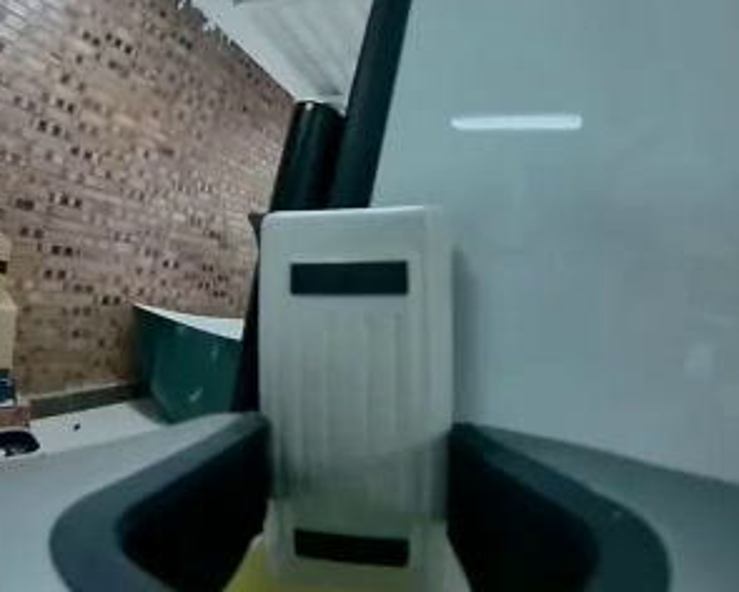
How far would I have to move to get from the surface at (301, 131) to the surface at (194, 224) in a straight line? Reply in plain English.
The Euclidean distance from the surface at (301, 131) to the surface at (194, 224) measures 257.0 cm.
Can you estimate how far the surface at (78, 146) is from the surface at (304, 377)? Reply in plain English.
Straight-line distance, the surface at (304, 377) to the surface at (78, 146): 213.8 cm.
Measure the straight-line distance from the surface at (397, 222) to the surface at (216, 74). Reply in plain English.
Going straight from the surface at (397, 222) to the surface at (216, 74) covers 276.7 cm.
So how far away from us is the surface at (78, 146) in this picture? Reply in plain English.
The distance between the lens and the surface at (78, 146) is 149.5 cm.
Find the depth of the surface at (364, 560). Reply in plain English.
The camera depth at the surface at (364, 560) is 9.3 cm.
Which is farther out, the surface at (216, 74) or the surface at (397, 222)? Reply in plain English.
Seen from the camera, of the surface at (216, 74) and the surface at (397, 222) the further one is the surface at (216, 74).
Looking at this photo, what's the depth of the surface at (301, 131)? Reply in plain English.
From the viewpoint of this photo, the surface at (301, 131) is 14.9 cm away.
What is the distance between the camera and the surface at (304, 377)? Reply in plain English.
The range from the camera to the surface at (304, 377) is 9.1 cm.
